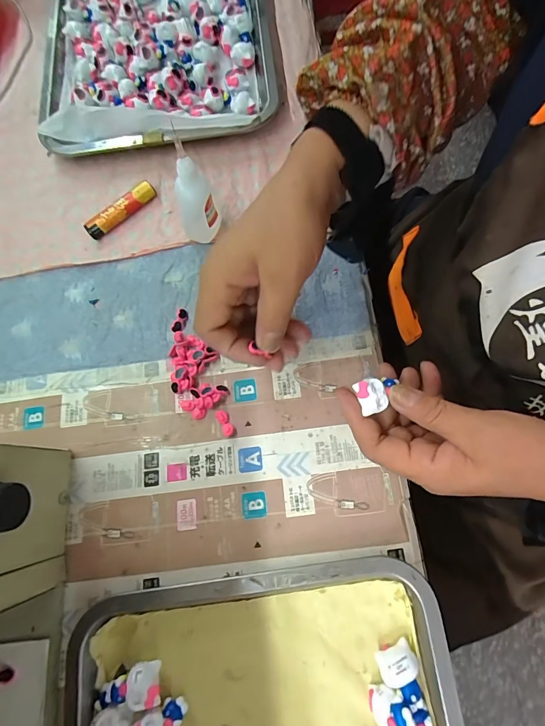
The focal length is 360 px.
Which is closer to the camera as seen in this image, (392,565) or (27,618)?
(392,565)

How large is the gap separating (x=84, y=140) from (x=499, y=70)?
400 millimetres

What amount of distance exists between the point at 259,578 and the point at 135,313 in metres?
0.257

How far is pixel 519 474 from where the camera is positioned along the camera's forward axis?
202mm

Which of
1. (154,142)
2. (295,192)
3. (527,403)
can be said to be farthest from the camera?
(154,142)

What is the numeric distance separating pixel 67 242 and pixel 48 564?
0.982 ft

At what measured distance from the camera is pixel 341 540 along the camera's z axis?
281 millimetres

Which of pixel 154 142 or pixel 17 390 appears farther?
pixel 154 142

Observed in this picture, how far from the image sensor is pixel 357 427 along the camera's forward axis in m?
0.254

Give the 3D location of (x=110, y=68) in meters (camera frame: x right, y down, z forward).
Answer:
(-0.180, -0.331, 0.427)

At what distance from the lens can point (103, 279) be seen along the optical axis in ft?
1.235

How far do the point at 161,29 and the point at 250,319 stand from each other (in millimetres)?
389

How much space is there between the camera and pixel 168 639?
0.278 m

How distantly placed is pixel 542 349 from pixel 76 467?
1.219ft

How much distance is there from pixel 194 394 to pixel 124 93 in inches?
13.65

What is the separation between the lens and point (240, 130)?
0.386m

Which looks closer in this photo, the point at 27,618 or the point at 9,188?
the point at 27,618

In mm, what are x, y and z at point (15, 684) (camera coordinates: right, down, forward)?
(-181, 230, 273)

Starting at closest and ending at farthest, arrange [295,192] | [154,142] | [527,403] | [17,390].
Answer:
1. [295,192]
2. [527,403]
3. [17,390]
4. [154,142]

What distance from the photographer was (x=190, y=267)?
36.9 cm

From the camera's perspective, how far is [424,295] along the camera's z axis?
350 millimetres

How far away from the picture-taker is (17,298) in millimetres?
380

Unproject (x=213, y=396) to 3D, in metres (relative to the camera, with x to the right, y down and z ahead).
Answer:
(-0.049, 0.029, 0.320)
